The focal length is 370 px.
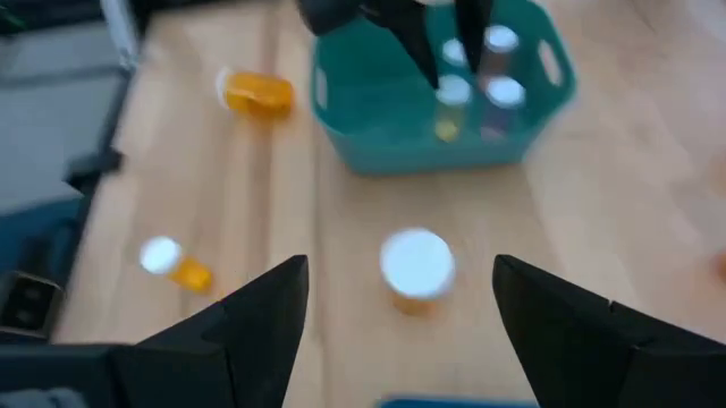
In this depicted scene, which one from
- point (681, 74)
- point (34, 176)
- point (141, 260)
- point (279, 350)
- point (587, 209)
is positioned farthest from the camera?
point (34, 176)

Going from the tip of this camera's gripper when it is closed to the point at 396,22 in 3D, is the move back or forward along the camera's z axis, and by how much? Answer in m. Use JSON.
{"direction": "forward", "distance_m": 0.121}

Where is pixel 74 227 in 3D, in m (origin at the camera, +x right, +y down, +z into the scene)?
(-0.283, 0.021, 0.355)

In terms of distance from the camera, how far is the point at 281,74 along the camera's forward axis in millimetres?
427

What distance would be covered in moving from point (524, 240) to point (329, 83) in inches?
8.87

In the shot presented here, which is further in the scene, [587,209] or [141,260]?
[141,260]

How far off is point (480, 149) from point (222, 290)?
243 millimetres

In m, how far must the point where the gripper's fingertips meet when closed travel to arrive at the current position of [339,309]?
0.19

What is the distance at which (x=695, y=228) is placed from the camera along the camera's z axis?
0.940ft

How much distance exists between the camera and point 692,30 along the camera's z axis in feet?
1.27

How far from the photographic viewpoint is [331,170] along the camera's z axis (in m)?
0.35

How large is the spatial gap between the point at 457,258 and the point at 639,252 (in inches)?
5.49

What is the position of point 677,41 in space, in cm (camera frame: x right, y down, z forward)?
(33.0, -17.3, 38.3)

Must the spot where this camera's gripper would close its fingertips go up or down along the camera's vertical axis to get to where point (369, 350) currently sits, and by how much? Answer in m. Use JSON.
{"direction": "down", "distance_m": 0.089}

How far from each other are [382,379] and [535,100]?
27.0cm

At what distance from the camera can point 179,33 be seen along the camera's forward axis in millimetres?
490

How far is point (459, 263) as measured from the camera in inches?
11.59

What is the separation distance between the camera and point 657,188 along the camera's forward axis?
30.6 centimetres

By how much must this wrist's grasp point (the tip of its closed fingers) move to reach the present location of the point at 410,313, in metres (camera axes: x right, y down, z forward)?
(0.024, 0.063, 0.170)

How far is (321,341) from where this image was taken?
277 mm

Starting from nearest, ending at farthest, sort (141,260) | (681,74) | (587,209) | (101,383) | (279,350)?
1. (101,383)
2. (279,350)
3. (587,209)
4. (141,260)
5. (681,74)

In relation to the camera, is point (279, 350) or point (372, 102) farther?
point (372, 102)

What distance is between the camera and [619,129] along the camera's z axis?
1.109ft

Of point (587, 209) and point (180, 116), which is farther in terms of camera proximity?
point (180, 116)

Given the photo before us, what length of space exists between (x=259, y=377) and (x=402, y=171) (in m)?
0.27

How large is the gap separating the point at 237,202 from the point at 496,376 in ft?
0.86

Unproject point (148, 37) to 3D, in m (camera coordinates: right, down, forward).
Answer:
(-0.293, -0.228, 0.492)
